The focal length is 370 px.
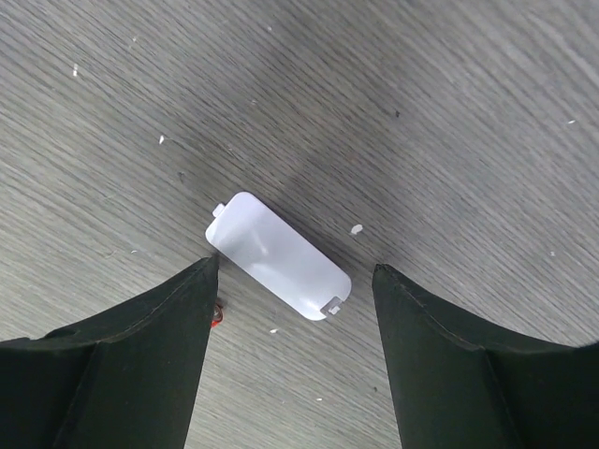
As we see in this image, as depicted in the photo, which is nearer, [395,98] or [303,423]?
[395,98]

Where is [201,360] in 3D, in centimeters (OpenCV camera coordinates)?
(-3.5, 4.8, 12.7)

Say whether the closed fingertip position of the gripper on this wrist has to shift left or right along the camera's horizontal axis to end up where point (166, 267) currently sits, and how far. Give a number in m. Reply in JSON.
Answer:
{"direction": "left", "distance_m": 0.054}

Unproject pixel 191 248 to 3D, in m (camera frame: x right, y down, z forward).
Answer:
(-0.044, 0.010, 0.149)

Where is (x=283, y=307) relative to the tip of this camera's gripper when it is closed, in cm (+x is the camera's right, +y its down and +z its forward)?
(-0.5, 1.8, 1.1)

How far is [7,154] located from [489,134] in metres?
0.175

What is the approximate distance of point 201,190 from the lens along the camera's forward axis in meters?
0.138

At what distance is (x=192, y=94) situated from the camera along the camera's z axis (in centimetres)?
12.4

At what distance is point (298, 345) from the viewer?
0.170 meters

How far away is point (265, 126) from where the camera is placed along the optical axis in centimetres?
12.8

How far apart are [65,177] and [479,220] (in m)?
0.159

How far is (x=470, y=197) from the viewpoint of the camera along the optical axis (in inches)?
5.43

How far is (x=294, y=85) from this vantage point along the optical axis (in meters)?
0.122

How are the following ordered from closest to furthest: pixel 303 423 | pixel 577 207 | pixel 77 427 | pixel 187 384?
pixel 77 427 → pixel 187 384 → pixel 577 207 → pixel 303 423

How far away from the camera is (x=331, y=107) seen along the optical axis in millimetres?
125

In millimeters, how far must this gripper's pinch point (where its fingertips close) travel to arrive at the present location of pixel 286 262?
5

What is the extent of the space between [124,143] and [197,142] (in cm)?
2.7

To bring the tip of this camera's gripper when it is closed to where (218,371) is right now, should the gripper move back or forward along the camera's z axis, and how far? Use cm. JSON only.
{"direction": "forward", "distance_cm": 2.8}

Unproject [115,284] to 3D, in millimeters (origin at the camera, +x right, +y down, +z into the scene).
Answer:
(-80, 26, 157)

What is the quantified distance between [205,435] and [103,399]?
15.7cm

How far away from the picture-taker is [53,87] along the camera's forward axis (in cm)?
12.4

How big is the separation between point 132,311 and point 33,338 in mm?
122

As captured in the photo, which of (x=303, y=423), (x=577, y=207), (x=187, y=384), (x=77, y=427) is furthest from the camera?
(x=303, y=423)

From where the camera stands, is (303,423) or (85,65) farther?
(303,423)

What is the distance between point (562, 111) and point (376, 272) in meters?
0.085

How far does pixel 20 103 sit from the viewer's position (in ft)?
0.413

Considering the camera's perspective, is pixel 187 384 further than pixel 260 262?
No
